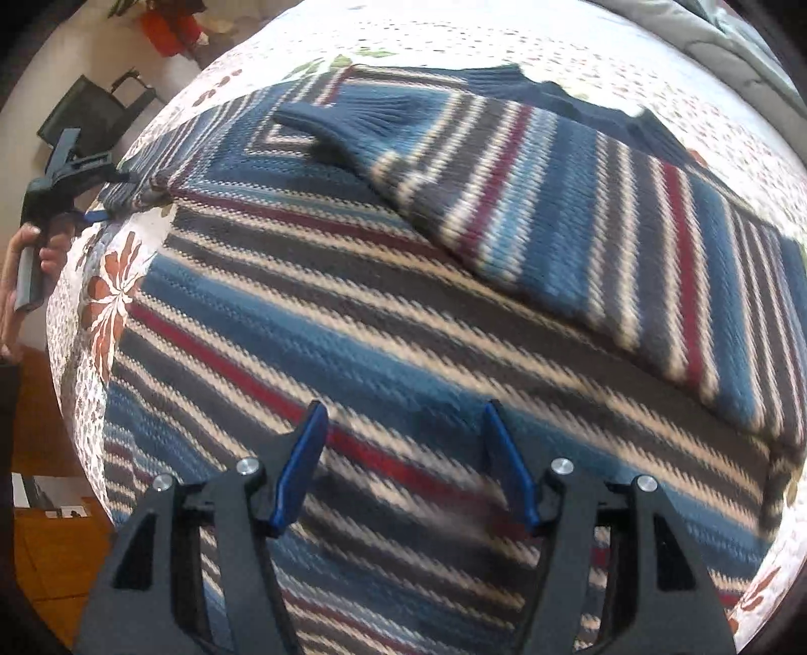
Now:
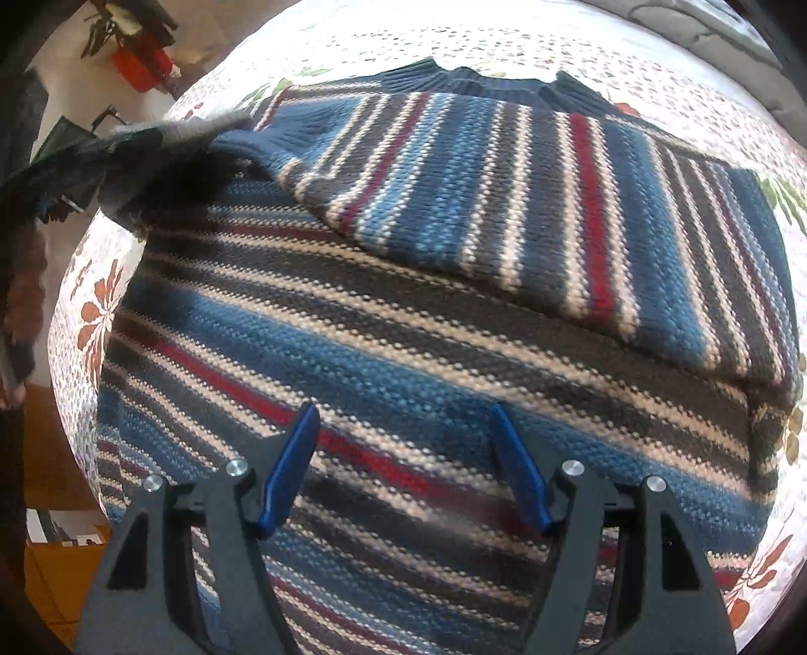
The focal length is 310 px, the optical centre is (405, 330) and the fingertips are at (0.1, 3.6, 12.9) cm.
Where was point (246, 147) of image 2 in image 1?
[322, 125]
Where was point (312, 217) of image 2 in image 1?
[406, 224]
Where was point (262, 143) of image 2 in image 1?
[337, 124]
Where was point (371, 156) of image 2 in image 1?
[479, 167]
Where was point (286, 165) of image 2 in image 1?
[384, 158]
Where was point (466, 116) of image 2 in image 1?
[572, 142]
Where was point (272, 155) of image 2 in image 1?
[360, 141]
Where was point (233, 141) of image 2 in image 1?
[303, 115]
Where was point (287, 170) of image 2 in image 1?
[387, 165]
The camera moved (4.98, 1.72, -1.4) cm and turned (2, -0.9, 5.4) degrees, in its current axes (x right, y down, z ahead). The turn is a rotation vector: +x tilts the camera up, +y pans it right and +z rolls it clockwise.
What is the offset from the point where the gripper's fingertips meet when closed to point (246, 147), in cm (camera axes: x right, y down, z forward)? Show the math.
In image 1: (322, 125)
Lens distortion: too large to triangulate
Estimated depth: about 16.5 cm
Right of the camera: about -10.9 cm
Down from the camera: about -12.7 cm
Offset = (right, down, depth) - fingertips = (-10.9, -12.7, 16.5) - (0.1, 3.6, 12.9) = (-11.0, -16.3, 3.6) cm
Between the fingers? no
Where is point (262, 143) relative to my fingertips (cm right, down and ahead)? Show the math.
In image 1: (337, 124)
Lens distortion: too large to triangulate
Estimated depth: about 16.6 cm
Right of the camera: about -9.8 cm
Down from the camera: about -12.8 cm
Offset = (right, down, depth) - fingertips = (-9.8, -12.8, 16.6) - (0.1, 3.6, 12.9) = (-9.9, -16.4, 3.7) cm
Between the fingers? no
